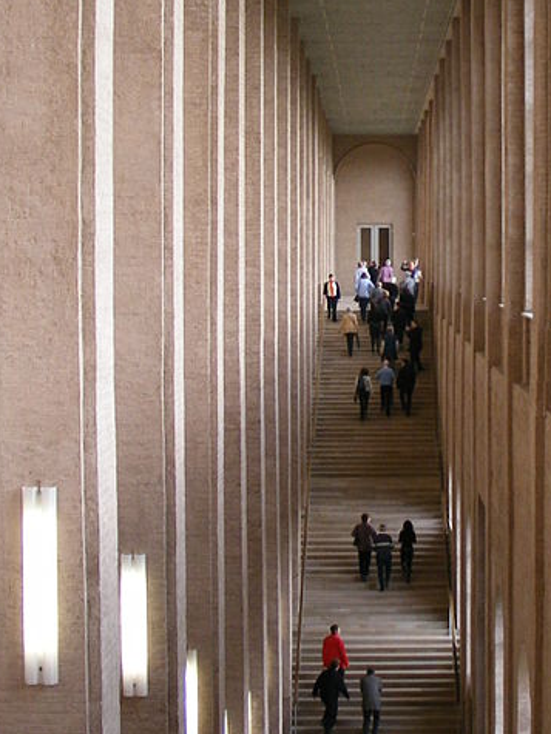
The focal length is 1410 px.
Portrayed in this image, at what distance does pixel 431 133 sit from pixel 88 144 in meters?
30.0

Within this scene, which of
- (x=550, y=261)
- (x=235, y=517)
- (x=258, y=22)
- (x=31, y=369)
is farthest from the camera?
(x=258, y=22)

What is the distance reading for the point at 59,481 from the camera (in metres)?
8.03

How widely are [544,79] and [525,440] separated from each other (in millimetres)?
3683

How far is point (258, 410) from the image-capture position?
745 inches

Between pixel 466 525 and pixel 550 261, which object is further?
pixel 466 525

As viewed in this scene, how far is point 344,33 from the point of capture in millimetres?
28268

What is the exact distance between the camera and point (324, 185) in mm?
42789

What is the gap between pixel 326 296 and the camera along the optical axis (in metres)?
39.9

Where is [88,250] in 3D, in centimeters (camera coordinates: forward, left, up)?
(806, 104, 66)

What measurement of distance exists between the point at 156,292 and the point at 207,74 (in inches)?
132

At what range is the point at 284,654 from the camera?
2371cm

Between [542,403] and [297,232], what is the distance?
16.6 metres

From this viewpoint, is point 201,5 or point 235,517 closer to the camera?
point 201,5

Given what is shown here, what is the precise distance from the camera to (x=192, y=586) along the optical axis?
44.7 ft

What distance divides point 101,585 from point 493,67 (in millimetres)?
12162

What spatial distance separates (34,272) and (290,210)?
1888 centimetres

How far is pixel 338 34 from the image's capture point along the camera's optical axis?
28483mm

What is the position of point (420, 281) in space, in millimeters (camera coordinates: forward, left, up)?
(44372, -4574, 2704)

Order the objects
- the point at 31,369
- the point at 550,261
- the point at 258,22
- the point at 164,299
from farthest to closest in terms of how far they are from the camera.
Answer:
the point at 258,22, the point at 550,261, the point at 164,299, the point at 31,369

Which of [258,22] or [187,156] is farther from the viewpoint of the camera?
[258,22]

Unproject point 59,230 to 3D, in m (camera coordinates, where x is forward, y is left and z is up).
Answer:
(7.99, 1.19, 0.76)

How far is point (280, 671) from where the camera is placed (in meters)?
22.7
